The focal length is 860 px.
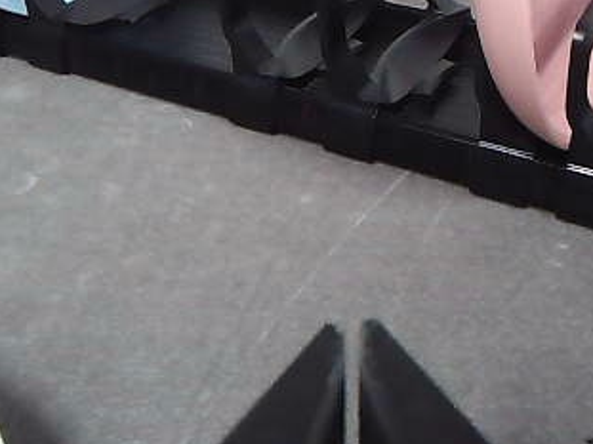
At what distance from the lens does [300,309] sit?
0.981 ft

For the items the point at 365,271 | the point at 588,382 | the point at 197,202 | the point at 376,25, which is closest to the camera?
the point at 588,382

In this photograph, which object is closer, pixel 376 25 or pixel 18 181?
pixel 18 181

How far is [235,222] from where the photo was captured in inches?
13.35

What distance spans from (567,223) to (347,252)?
86 millimetres

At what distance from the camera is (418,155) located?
35.3cm

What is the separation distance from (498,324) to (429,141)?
89 millimetres

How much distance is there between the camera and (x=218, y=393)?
273 mm

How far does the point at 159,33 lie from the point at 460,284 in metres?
0.236

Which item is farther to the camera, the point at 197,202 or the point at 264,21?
the point at 264,21

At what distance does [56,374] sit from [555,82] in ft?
0.657

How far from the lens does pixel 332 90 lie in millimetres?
368

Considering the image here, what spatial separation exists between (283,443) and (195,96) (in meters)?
0.322

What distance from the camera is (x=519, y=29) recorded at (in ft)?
0.870

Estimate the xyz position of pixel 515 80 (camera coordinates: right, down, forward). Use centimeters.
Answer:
(7.3, -4.7, 28.3)

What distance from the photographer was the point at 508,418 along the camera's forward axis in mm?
259

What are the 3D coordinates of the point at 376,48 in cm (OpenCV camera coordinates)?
(4.0, -8.7, 42.5)

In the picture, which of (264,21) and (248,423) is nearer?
(248,423)

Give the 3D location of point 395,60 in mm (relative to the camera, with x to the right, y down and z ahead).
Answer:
(46, -75, 391)

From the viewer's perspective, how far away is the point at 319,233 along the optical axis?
0.330 metres

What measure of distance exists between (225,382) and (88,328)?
0.054 metres

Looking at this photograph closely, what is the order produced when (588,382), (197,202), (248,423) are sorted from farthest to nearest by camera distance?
(197,202) > (588,382) > (248,423)

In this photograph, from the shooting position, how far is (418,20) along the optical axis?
0.433m
